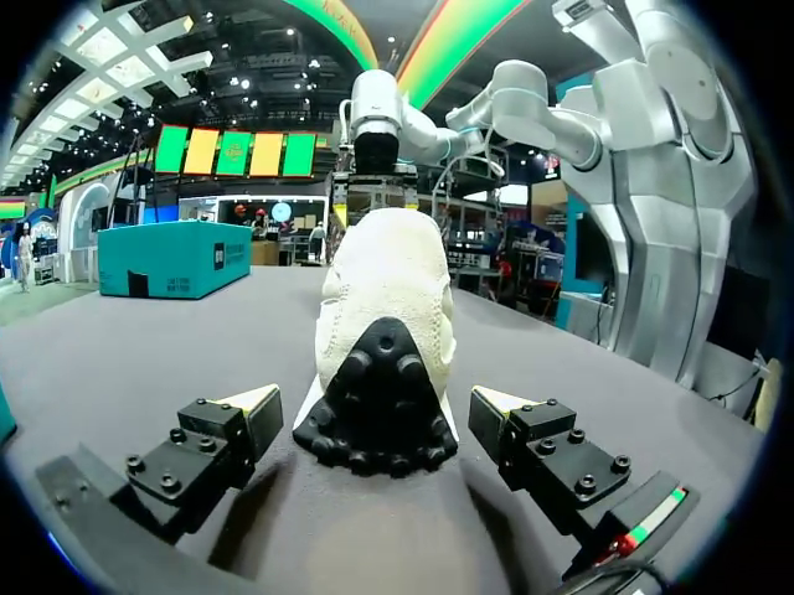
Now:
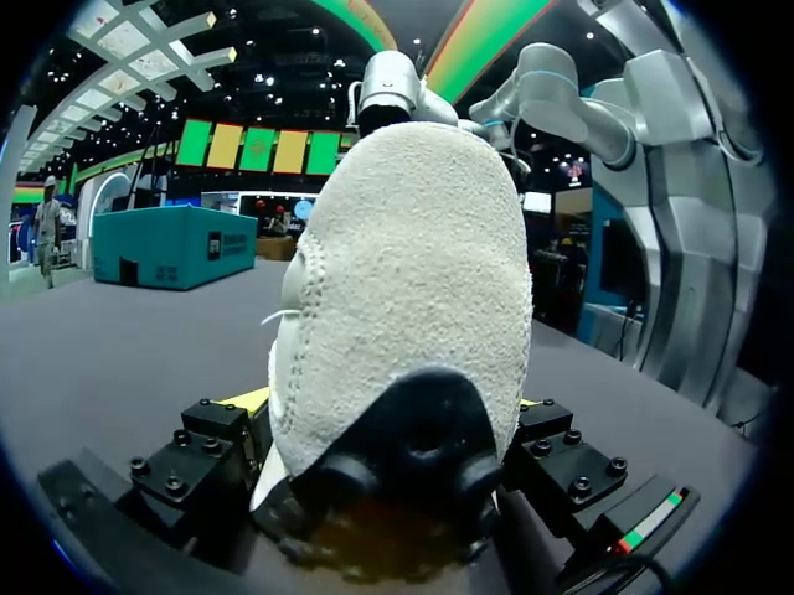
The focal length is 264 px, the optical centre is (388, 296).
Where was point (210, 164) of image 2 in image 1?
[187, 170]
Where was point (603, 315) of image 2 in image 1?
[579, 302]
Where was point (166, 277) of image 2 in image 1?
[178, 287]
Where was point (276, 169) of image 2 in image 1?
[252, 172]
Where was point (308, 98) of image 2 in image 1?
[282, 99]
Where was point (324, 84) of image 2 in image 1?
[298, 85]
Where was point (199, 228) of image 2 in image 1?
[206, 241]
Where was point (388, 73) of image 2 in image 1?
[377, 96]
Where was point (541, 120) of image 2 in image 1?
[512, 132]
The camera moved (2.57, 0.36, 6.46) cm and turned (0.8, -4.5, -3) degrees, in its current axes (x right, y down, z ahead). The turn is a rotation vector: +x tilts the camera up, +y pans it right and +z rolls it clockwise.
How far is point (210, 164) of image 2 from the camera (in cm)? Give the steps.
Match in image 1: (187, 170)
Lens distortion: too large to triangulate
Estimated depth ≈ 395.3 cm
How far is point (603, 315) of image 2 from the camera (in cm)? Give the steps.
Match in image 1: (579, 302)
Lens distortion: too large to triangulate
Estimated depth ≈ 86.3 cm
